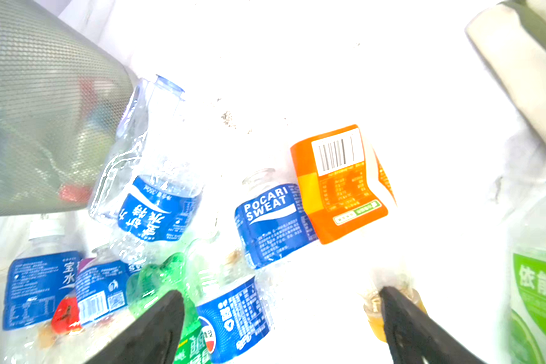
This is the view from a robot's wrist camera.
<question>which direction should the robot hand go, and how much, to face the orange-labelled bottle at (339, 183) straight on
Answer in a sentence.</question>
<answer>The sideways and vertical offset from the gripper's axis to the orange-labelled bottle at (339, 183) is 4.7 cm to the right and 1.4 cm up.</answer>
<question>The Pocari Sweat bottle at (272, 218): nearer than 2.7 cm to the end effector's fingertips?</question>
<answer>Nope.</answer>
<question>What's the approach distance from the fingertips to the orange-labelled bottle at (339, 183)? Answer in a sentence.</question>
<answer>Along the tool axis, the orange-labelled bottle at (339, 183) sits beyond the tool tip by 7.8 cm.</answer>
